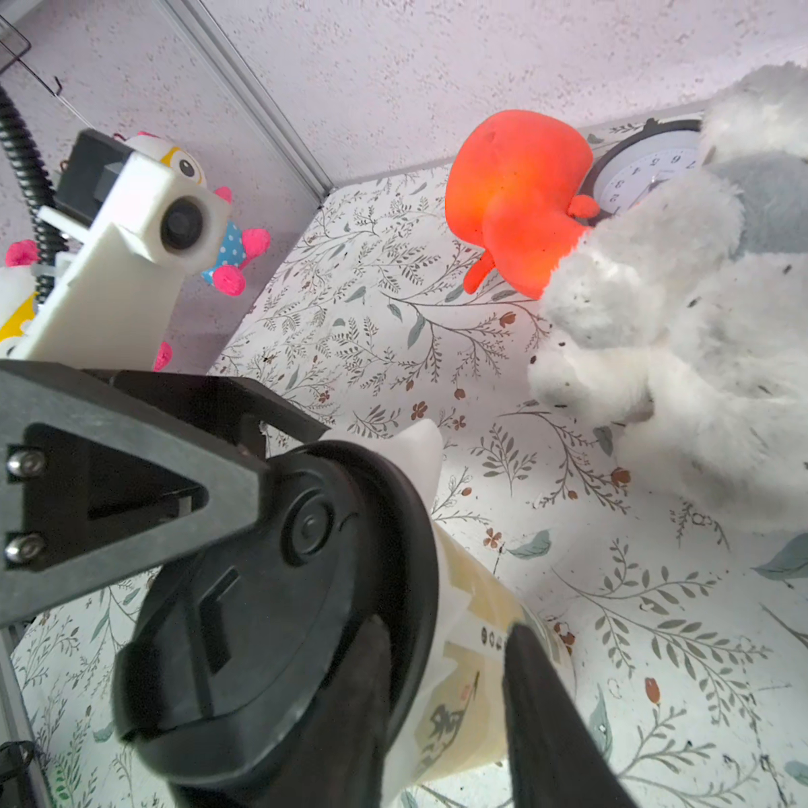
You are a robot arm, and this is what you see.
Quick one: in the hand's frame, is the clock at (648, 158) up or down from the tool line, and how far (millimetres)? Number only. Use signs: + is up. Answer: +85
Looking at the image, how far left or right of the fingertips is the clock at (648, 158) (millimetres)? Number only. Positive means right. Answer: +157
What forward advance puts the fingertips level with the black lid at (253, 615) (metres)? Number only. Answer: 0.015
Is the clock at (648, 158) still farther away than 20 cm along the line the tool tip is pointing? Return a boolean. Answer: True
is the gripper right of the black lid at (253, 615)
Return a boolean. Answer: True
